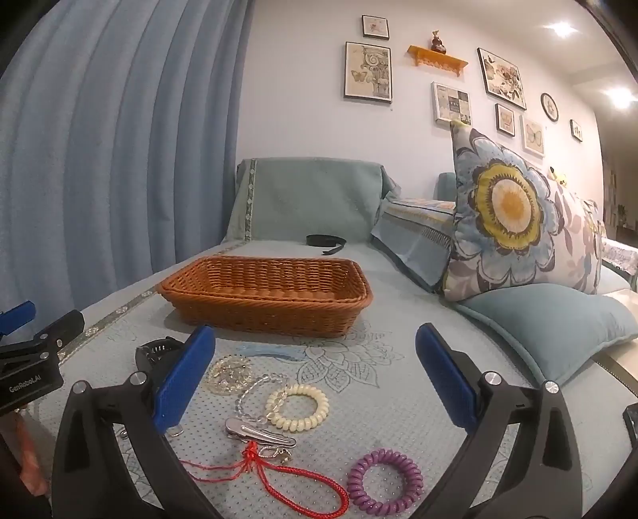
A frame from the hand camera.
Question: By what amount is the surface at (270, 112) deeper than the surface at (148, 386)?
Answer: The surface at (270, 112) is 48.6 inches farther back.

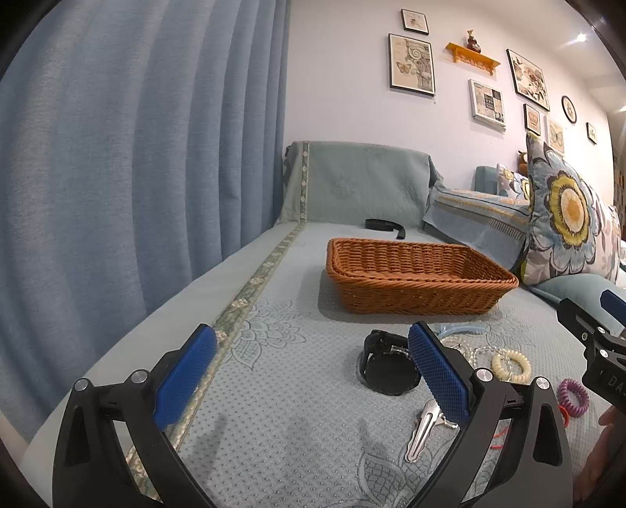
Question: By what amount is the surface at (289, 108) deeper than the surface at (290, 315)?
Answer: The surface at (289, 108) is 37.4 inches farther back.

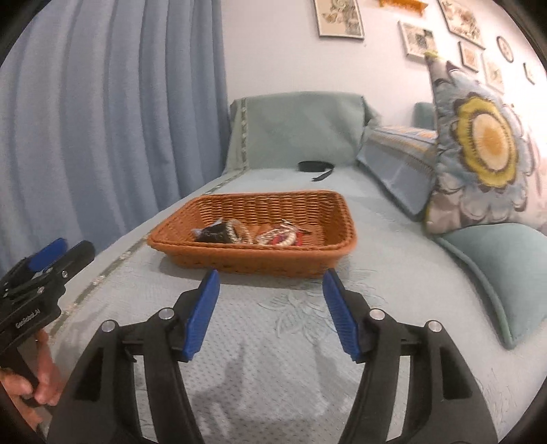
Question: By what amount is the surface at (182, 253) deeper than the surface at (424, 367)?
Answer: The surface at (182, 253) is 8.1 inches farther back.

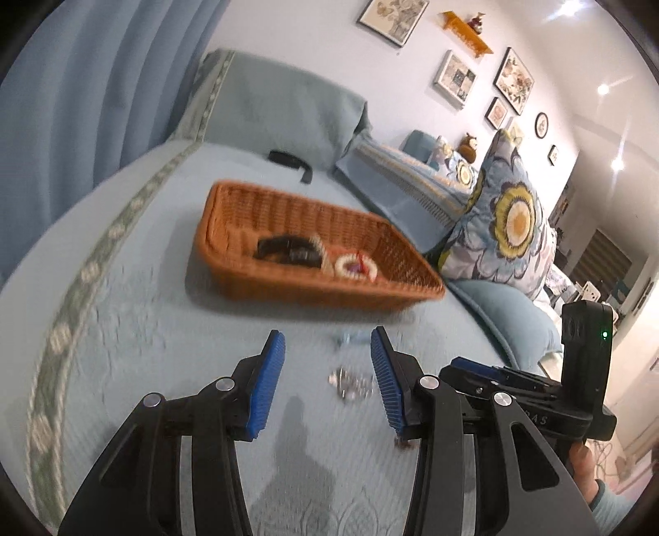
Question: By what amount is the surface at (314, 99) deeper than the surface at (515, 204)?
Answer: The surface at (314, 99) is 20.0 inches farther back.

